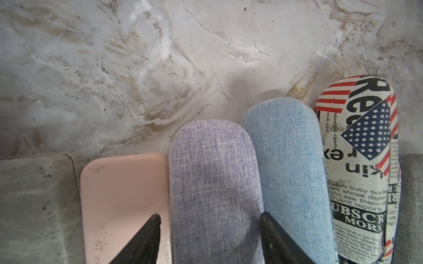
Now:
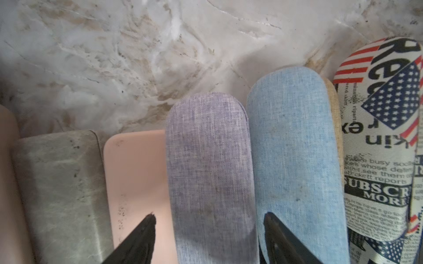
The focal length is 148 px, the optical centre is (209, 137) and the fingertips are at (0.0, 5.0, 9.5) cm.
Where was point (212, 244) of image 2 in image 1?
out of view
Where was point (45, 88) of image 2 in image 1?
[12, 103]
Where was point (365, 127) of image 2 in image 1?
[345, 155]
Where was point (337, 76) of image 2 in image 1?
[318, 103]
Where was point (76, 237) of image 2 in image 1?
out of view
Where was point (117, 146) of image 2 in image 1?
[97, 172]
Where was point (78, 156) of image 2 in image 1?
[49, 185]
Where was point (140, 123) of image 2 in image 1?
[124, 143]
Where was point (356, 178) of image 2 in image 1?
[338, 202]
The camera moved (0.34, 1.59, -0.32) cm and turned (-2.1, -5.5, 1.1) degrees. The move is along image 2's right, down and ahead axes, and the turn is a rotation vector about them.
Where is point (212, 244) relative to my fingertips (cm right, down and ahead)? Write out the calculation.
Same point in image 1: out of view, so can't triangulate
Estimated depth ≈ 9.0 cm
Right of the camera ≈ 0.2 cm
Down from the camera ≈ 6.1 cm
From the fingertips = (right, down, depth) - fingertips = (0.2, 6.1, 9.0) - (0.0, 5.0, 9.5) = (0.2, 1.1, -0.5) cm
Would closing now pinch that exact spot? yes
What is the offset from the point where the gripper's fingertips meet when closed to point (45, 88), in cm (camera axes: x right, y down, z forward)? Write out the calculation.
Same point in image 1: (12, 103)
Lens distortion: small, but non-square pixels can throw off triangulation
Estimated depth ≈ 15.3 cm
Right of the camera ≈ -16.9 cm
Down from the camera ≈ -4.7 cm
From the fingertips = (right, down, depth) - fingertips = (-16.9, -4.7, 15.3) - (0.0, 5.0, 9.5) = (-16.9, -9.7, 5.8) cm
Would closing now pinch that exact spot? no
